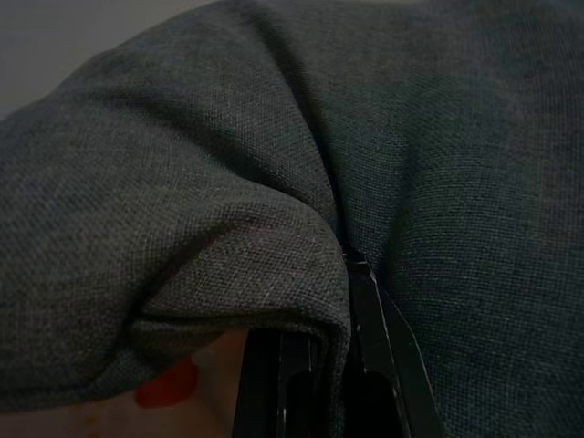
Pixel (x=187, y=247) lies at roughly 60mm from the camera.
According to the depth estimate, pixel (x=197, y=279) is 61mm from the camera.
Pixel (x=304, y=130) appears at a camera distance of 96mm.
